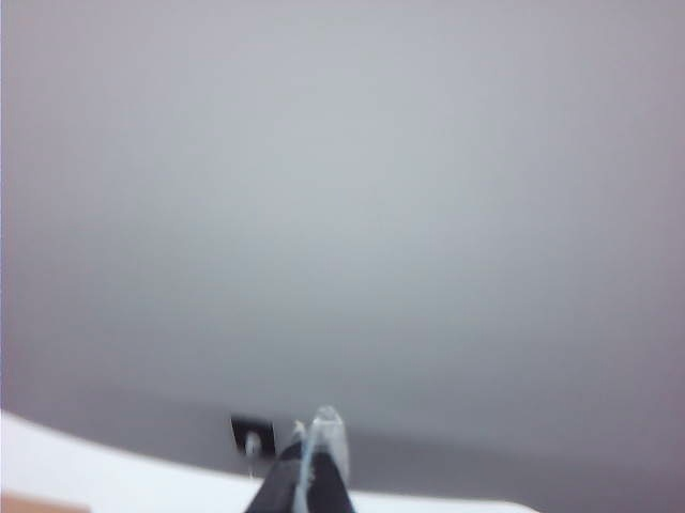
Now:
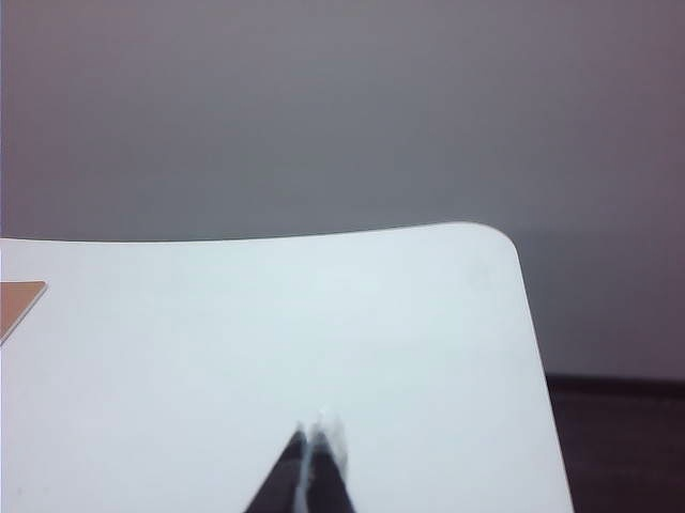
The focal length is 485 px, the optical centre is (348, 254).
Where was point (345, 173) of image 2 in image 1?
[391, 373]
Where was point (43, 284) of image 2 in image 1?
[88, 508]
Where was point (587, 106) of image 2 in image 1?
[642, 353]
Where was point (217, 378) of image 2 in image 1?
out of view
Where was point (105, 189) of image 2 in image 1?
[161, 350]
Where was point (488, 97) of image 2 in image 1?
[541, 330]
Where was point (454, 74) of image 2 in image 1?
[508, 305]
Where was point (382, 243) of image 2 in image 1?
out of view
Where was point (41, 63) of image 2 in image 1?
[130, 242]
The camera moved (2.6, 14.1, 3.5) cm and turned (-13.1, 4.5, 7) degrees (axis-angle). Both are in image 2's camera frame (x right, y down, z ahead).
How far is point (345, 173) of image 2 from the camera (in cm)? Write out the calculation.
In image 1: (391, 373)
Lens distortion: small
With the camera's turn undone = (391, 373) rotated by (13.1, -4.5, -7) degrees = (359, 256)
Shift in y = 256 - 173 = 83 px
Pixels from centre = 256 - 254 = 2 px
Depth = (focal length · move down - pixels from centre · move ahead) / shift = (485 · 14.1 - 2 · 3.5) / 83 = (6838.5 - 7) / 83 = 6831.5 / 83 = 82.3 cm
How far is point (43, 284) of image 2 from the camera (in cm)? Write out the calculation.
In image 1: (88, 508)
Lens distortion: small
With the camera's turn undone = (88, 508) rotated by (13.1, -4.5, -7) degrees = (90, 417)
Shift in y = 417 - 284 = 133 px
Pixels from centre = 417 - 254 = 163 px
Depth = (focal length · move down - pixels from centre · move ahead) / shift = (485 · 14.1 - 163 · 3.5) / 133 = (6838.5 - 570.5) / 133 = 6268 / 133 = 47.1 cm
